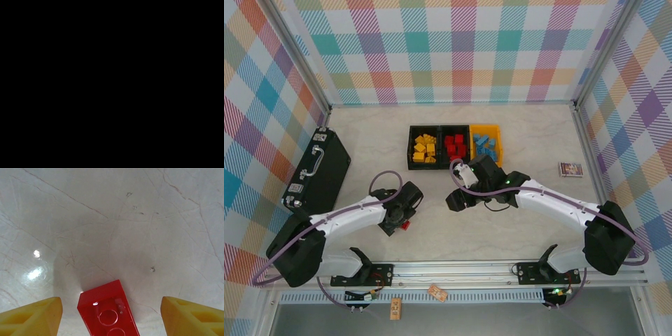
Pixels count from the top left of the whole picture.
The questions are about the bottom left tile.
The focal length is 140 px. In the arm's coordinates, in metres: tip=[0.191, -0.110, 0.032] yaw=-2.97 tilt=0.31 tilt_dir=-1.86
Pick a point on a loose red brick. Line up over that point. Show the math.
Loose red brick: pixel (106, 311)
Going straight down, the gripper lands at: (111, 304)
Gap right in the image ≈ -0.003 m
Gap up in the image ≈ -0.002 m
Image right, in the arm's axes = (cos(yaw), sin(yaw)) = (cos(-2.97), sin(-2.97)) = (-0.985, -0.171)
Image up, in the arm's axes = (-sin(yaw), cos(yaw)) = (0.171, -0.985)
Move = gap right × image right + gap up × image up = -0.003 × (-0.985, -0.171) + (-0.002) × (0.171, -0.985) = (0.003, 0.002) m
Goal = tip + move = (0.191, -0.110) + (0.003, 0.002) = (0.194, -0.108) m
Distance to move = √(0.003² + 0.002²) = 0.004 m
Lined up to begin with (within 0.02 m)? 0.004 < 0.02, so yes
